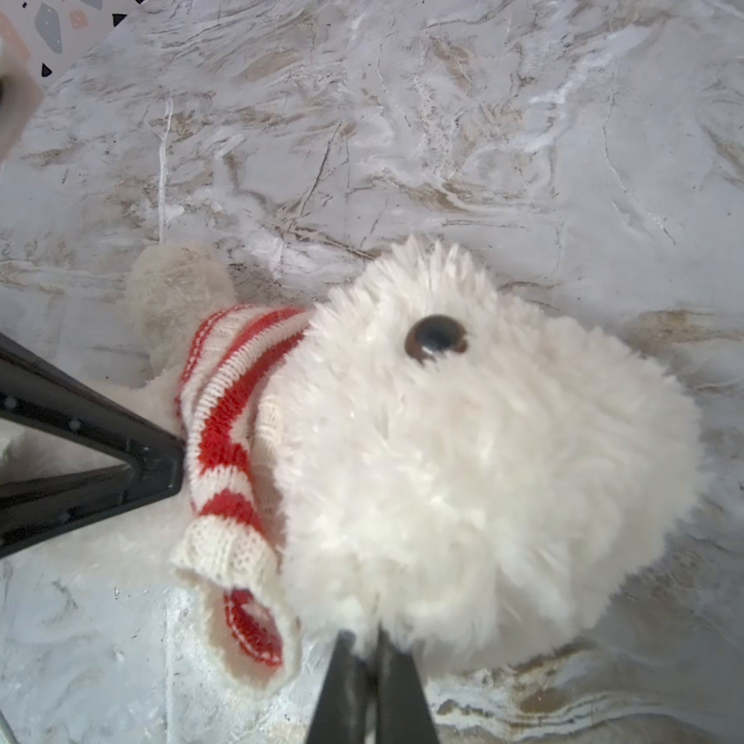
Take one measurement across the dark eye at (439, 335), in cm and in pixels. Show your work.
Physical size ≈ 1.4 cm
Edges: (405, 343), (464, 330)
Apparent size = √((464 - 405)² + (343 - 330)²) = 60 px
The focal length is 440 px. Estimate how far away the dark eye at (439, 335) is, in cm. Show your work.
Depth = focal length · physical size / apparent size = 440 · 1.4 / 60 = 10.3 cm
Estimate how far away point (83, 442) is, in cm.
13.1
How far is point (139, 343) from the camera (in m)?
0.310
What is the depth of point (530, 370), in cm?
9.6
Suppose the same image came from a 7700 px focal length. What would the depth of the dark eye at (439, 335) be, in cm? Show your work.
Depth = focal length · physical size / apparent size = 7700 · 1.4 / 60 = 179.7 cm
